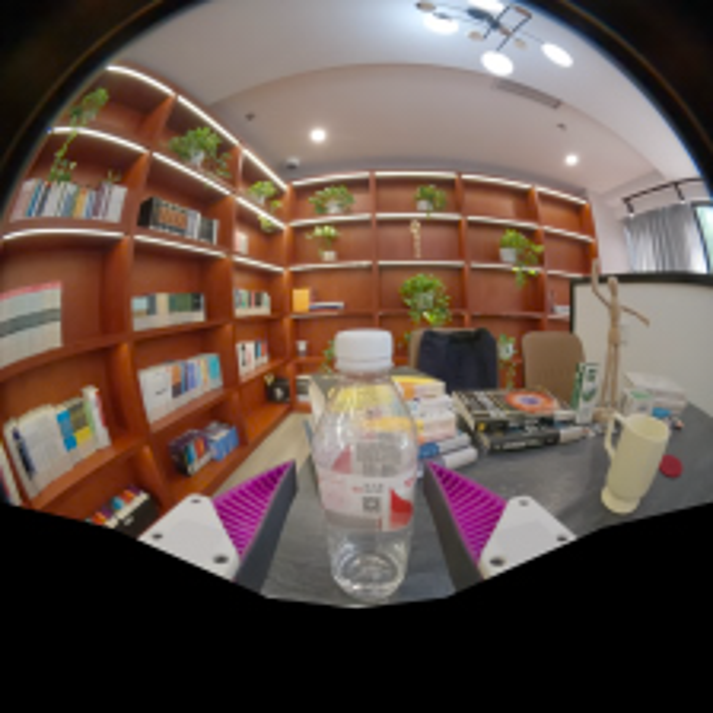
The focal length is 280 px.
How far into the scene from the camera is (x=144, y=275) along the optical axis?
1.116m

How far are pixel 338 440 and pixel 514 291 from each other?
105.50 inches

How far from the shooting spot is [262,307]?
2.370m

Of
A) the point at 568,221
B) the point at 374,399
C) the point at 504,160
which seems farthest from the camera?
the point at 568,221

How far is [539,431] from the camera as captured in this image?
40.2cm

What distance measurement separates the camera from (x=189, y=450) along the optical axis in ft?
4.368

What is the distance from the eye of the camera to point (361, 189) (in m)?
2.326

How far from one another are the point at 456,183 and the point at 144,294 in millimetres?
2550

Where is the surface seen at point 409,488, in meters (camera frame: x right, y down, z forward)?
(0.030, 0.078, 0.149)

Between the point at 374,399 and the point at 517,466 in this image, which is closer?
the point at 374,399

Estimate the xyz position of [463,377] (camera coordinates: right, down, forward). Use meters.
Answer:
(0.414, 0.085, 1.039)

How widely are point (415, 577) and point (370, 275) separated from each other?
247.7cm

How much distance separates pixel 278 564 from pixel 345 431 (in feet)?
0.640

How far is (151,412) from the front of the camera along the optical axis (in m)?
1.049

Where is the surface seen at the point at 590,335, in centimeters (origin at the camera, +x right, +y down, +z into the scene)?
(118.8, -10.0, 103.5)

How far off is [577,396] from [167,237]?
1619 millimetres

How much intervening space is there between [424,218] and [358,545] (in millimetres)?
2494

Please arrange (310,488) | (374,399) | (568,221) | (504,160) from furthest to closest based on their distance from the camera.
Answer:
(568,221) → (504,160) → (310,488) → (374,399)

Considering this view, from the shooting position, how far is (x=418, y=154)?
1948 millimetres

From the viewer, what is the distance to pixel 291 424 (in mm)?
2445

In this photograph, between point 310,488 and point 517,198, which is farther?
point 517,198

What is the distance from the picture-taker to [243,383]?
182.6 centimetres

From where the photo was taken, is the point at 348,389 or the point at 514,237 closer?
the point at 348,389
